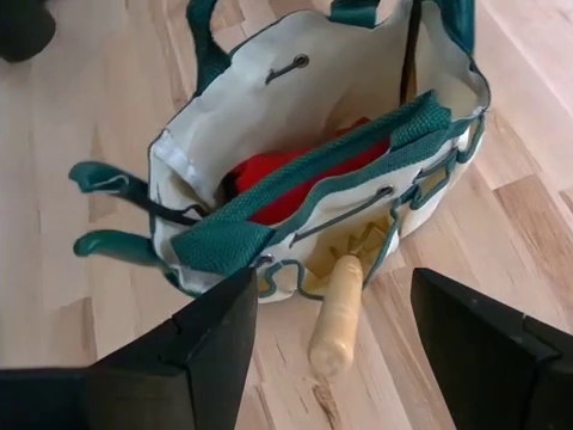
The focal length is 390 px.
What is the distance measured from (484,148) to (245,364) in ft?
0.967

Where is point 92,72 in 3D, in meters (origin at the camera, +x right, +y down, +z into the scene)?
(-0.221, -0.163, 0.448)

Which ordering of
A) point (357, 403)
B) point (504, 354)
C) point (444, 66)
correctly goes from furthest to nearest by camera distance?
point (357, 403), point (444, 66), point (504, 354)

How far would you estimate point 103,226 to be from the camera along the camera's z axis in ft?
1.204

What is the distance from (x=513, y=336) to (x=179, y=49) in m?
0.448

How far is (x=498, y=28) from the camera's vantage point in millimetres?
351

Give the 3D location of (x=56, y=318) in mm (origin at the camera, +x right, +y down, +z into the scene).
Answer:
(-199, 89, 341)

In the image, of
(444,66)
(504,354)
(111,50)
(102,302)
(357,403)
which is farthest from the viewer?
(111,50)

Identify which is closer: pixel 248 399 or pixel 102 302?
pixel 248 399

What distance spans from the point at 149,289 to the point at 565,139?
0.364 m

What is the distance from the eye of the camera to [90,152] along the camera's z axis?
1.325 ft

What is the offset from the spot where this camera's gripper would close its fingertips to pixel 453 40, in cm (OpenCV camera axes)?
(5.2, -8.9, 4.4)

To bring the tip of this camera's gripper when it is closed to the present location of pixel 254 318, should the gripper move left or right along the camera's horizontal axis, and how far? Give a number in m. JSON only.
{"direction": "left", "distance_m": 0.024}

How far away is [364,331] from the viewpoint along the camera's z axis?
11.11 inches

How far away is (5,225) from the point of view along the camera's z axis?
1.290 feet

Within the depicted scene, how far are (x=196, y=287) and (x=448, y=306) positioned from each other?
4.65 inches

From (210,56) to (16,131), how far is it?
382mm

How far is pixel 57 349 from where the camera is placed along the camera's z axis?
33.1 centimetres

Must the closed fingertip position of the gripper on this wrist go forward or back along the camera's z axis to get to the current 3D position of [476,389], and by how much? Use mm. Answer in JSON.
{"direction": "back", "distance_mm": 35}

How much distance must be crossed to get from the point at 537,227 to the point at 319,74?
0.213 metres

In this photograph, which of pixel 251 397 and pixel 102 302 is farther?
pixel 102 302

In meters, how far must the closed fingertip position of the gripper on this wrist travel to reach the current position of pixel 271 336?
0.203

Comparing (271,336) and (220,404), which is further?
(271,336)

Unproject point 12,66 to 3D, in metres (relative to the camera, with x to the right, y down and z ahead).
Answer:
(-0.334, -0.182, 0.483)

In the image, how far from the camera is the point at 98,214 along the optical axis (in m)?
0.373

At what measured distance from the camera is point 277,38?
0.172m

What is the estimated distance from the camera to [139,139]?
39.6cm
